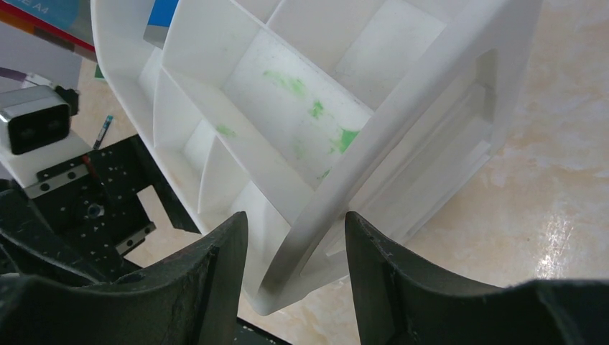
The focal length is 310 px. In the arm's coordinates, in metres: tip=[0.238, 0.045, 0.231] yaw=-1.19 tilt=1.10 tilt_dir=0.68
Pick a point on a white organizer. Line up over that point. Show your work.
White organizer: pixel (284, 82)
Spot straight below the gripper: (296, 217)
Gap right in the picture ≈ -0.024 m
Gap up in the picture ≈ 0.084 m
Picture right, in the arm's axes = (cos(yaw), sin(yaw)) = (cos(-1.19), sin(-1.19)) = (0.372, -0.928)
Picture up, in the arm's axes = (-sin(yaw), cos(yaw)) = (0.928, 0.372)
Move = gap right × picture right + gap up × picture up = -0.024 × (0.372, -0.928) + 0.084 × (0.928, 0.372) = (0.069, 0.054) m
New position = tip + move = (0.238, 0.045) + (0.069, 0.054) = (0.307, 0.099) m
Length of the move = √(0.069² + 0.054²) = 0.088 m
Lined up before the move (within 0.02 m)? 0.088 ≥ 0.02, so no
